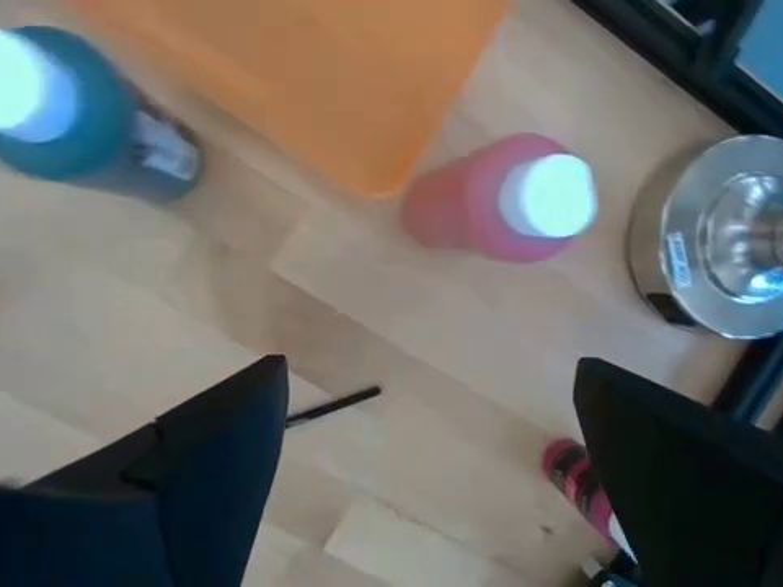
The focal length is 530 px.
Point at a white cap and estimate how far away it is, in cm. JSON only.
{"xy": [7, 87], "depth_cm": 14.6}
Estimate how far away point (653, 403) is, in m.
0.082
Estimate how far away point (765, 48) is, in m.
0.345
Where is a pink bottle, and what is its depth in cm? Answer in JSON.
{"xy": [504, 204], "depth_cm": 18.4}
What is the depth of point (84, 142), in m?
0.167
